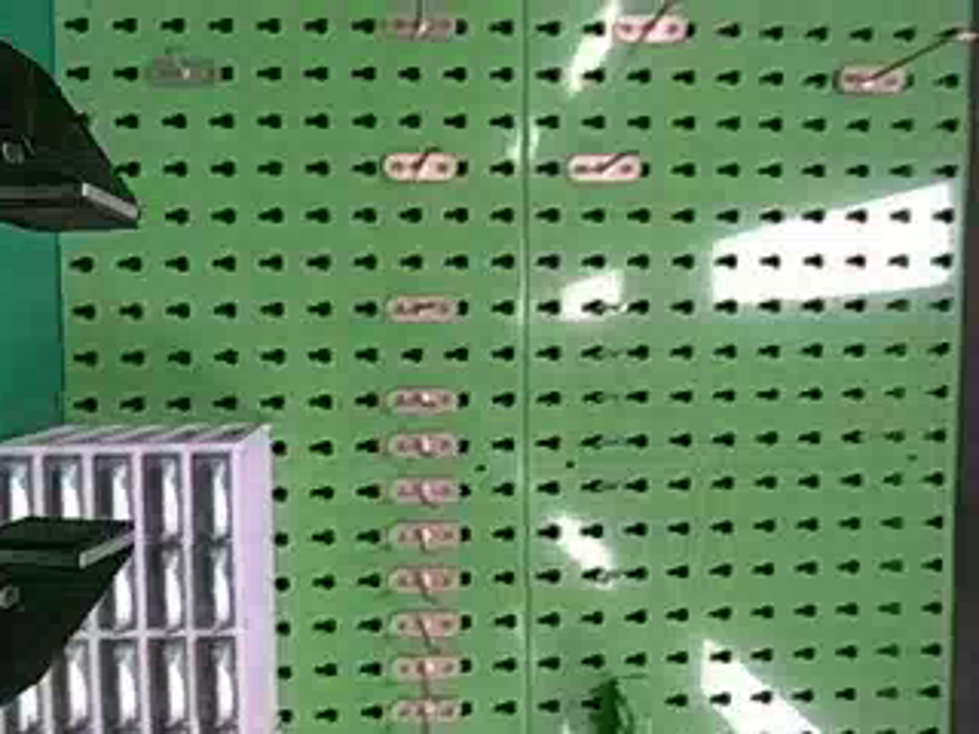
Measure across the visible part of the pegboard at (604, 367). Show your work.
True size ≈ 98.4 cm
Endpoints: (68, 367), (956, 367)
Size in the image = 956 − 68 = 888 px
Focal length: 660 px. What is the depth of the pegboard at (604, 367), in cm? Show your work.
Depth = focal length × true size / size in the image = 660 × 98.4 / 888 = 73.1 cm
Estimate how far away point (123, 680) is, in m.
0.56
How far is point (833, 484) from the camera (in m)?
0.74
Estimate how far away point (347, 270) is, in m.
0.71
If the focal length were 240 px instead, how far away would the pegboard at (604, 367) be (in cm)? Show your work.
Depth = focal length × true size / size in the image = 240 × 98.4 / 888 = 26.6 cm
